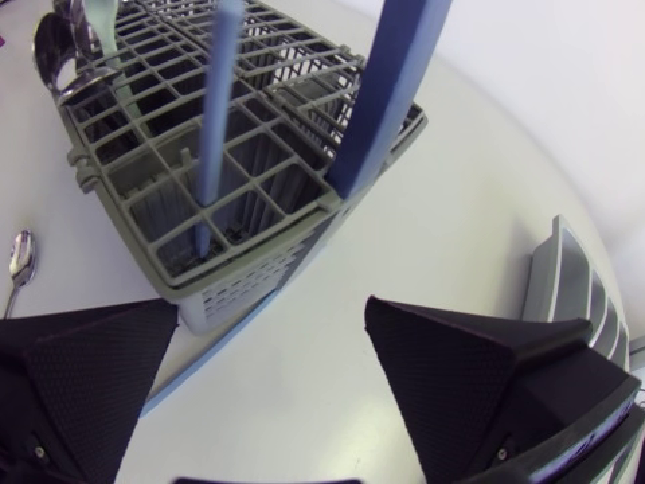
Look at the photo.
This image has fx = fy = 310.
The distance between the lens and the spot at pixel 371,92 is 8 cm.
In camera coordinates, the spot at pixel 288,348 has a depth of 19 cm.
Along the camera's viewing axis, the spot at pixel 148,460 is 13 cm out.
